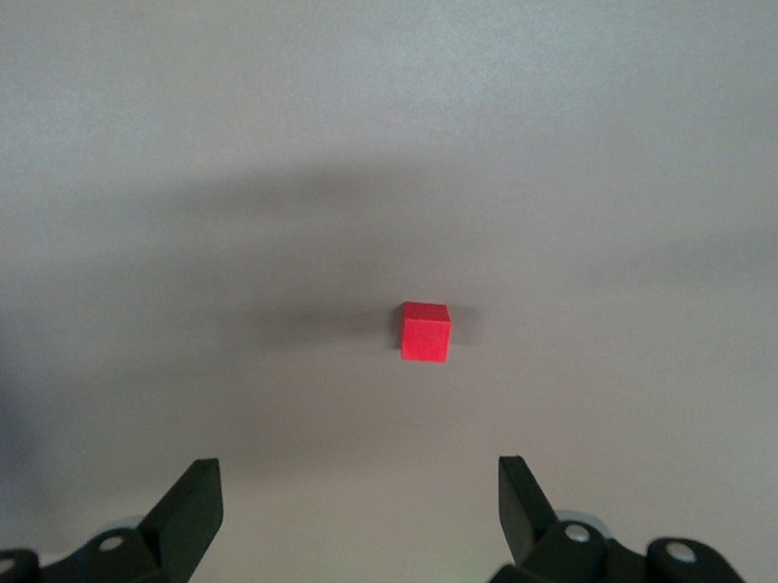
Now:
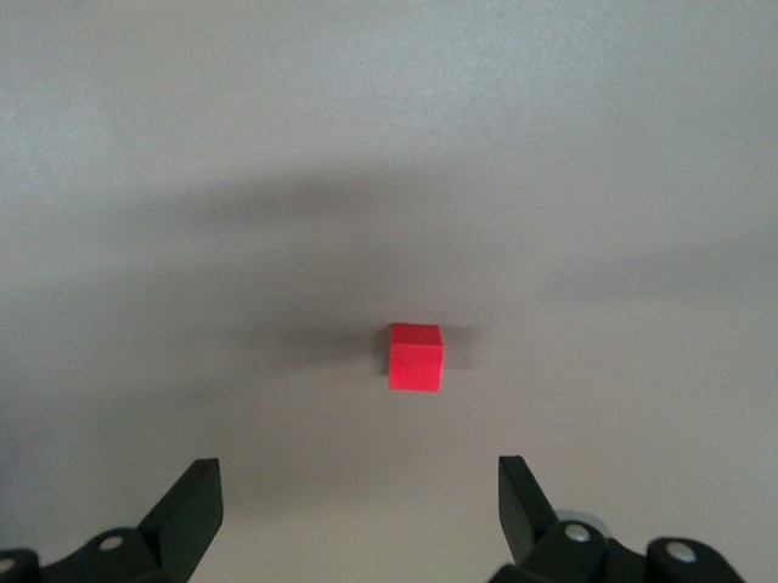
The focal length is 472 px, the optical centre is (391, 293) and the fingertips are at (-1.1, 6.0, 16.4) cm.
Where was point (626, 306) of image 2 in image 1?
[616, 292]
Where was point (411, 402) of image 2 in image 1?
[420, 373]
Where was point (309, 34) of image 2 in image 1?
[340, 44]
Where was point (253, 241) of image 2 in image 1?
[278, 225]
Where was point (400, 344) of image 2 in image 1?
[411, 320]
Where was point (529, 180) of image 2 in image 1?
[530, 177]
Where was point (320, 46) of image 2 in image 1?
[350, 56]
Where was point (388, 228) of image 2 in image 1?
[402, 217]
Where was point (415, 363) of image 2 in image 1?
[425, 338]
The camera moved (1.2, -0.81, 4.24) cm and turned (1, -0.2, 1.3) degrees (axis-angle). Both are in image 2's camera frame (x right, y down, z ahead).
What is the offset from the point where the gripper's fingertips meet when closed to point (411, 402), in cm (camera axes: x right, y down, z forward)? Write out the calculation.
Same point in image 1: (420, 373)
Lens distortion: small
Without the rotation = (420, 373) rotated by (-1, 0.2, -1.3) degrees = (424, 381)
Shift in y = 381 - 402 = -21 px
Pixels from centre = 381 - 293 = 88 px
Depth = (focal length * move down - pixels from centre * move ahead) / shift = (472 * (-0.81) - 88 * 4.24) / (-21) = (-382.32 - 373.12) / (-21) = -755.44 / (-21) = 36.0 cm
Right of the camera = (x - centre x) * depth / focal length = (411 - 391) * 36.0 / 472 = 1.5 cm
Down from the camera = (y - centre y) * depth / focal length = (402 - 293) * 36.0 / 472 = 8.3 cm
Offset = (right, down, depth) - fingertips = (1.5, 8.3, 36.0) - (-1.1, 6.0, 16.4) = (2.6, 2.3, 19.6) cm
Between the fingers? no
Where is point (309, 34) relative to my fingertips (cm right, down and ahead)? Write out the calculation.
Same point in image 1: (340, 44)
Lens distortion: small
Without the rotation = (340, 44) rotated by (-1, 0.2, -1.3) degrees = (337, 56)
Shift in x = 337 - 309 = 28 px
Pixels from centre = 337 - 391 = -54 px
Depth = (focal length * move right - pixels from centre * move ahead) / shift = (472 * 1.2 - (-54) * 4.24) / 28 = (566.4 - (-228.96)) / 28 = 795.36 / 28 = 28.4 cm
Right of the camera ≈ -5.0 cm
Down from the camera ≈ -15.8 cm
Offset = (right, down, depth) - fingertips = (-5.0, -15.8, 28.4) - (-1.1, 6.0, 16.4) = (-3.9, -21.8, 12.0) cm
Between the fingers? no
